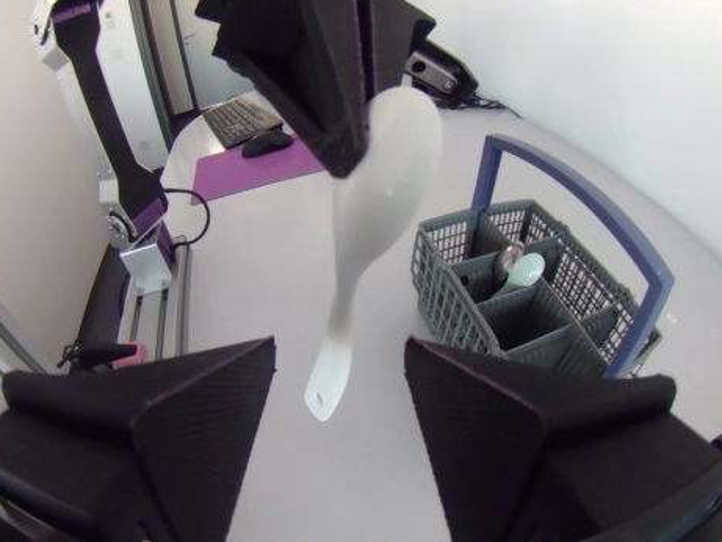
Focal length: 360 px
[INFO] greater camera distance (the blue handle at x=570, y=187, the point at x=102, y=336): The point at x=102, y=336
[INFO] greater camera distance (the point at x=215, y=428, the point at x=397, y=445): The point at x=397, y=445
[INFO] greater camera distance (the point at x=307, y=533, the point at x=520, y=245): The point at x=520, y=245
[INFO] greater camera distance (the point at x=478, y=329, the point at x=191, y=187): The point at x=191, y=187
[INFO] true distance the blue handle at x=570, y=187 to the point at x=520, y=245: 10.8 cm
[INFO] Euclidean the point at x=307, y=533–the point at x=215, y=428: 25.8 cm
